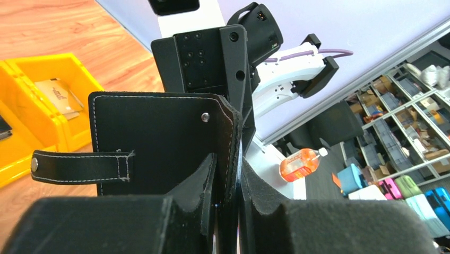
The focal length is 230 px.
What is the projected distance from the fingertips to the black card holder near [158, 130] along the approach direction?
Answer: 1.4 centimeters
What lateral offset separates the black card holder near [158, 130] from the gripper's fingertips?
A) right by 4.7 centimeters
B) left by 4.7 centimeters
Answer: B
